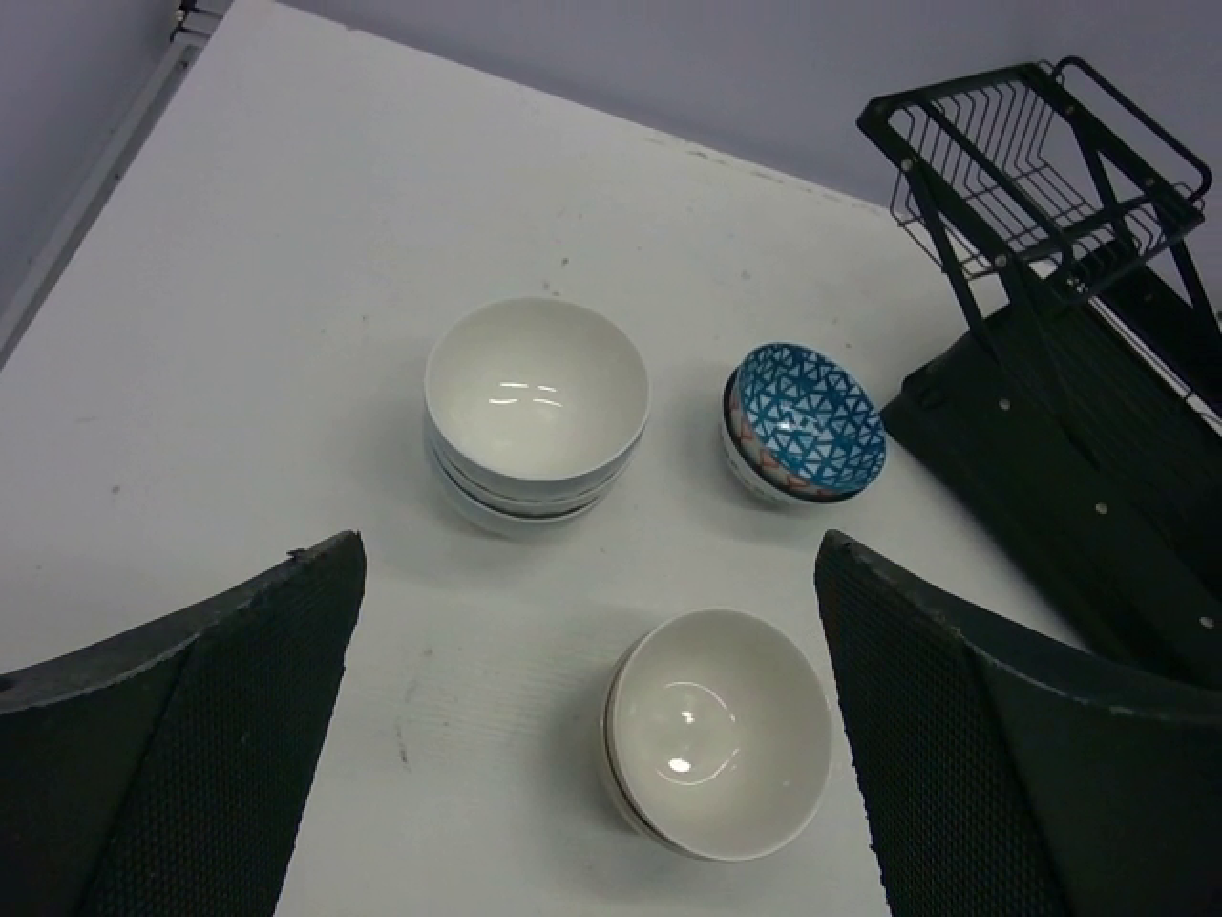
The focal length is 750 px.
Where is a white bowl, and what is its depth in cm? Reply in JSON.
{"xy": [718, 717], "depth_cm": 41.5}
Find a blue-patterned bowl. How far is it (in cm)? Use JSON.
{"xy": [812, 434], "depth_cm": 54.5}
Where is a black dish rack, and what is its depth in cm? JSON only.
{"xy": [1066, 419], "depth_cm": 50.3}
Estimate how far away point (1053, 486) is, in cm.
52.6
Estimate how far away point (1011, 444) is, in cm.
53.8
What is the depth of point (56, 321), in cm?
44.0
